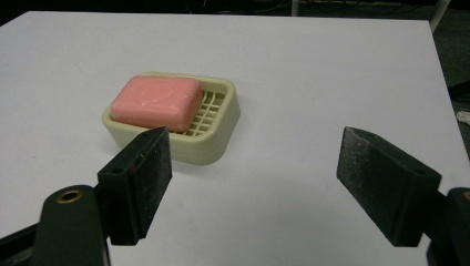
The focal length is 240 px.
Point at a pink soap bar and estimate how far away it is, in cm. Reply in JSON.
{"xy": [157, 101], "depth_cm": 21.7}
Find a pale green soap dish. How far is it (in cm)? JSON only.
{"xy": [197, 145], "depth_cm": 20.1}
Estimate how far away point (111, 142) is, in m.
0.25
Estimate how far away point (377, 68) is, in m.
0.28
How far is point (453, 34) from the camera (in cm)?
150.0
